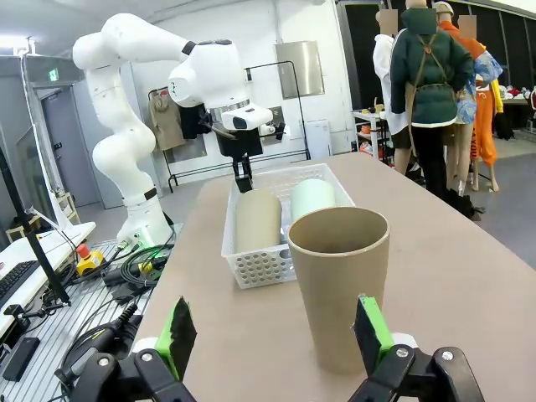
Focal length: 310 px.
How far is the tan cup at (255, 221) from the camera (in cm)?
48.9
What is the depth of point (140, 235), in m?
0.901
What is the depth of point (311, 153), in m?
3.927
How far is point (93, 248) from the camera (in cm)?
106.0
